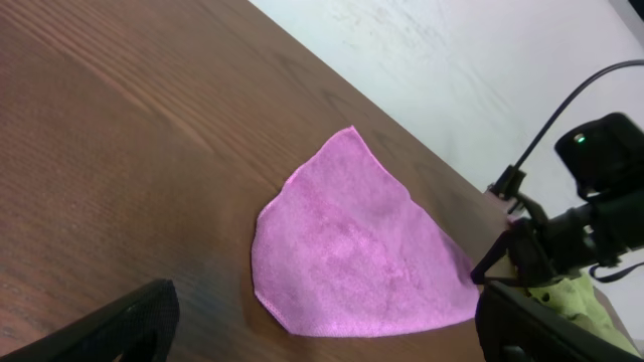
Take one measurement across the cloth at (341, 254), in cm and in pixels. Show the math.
Actual size ≈ 19.1 cm
Opposite edges: (282, 187), (410, 332)
Size in the image = √((410 − 282)² + (332 − 187)²) = 193 px
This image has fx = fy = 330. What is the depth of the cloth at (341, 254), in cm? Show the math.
Depth = focal length × actual size / size in the image = 330 × 19.1 / 193 = 32.7 cm
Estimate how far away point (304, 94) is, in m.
0.472
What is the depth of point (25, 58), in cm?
23.6
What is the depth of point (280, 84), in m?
0.444
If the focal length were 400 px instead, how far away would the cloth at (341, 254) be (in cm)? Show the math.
Depth = focal length × actual size / size in the image = 400 × 19.1 / 193 = 39.6 cm
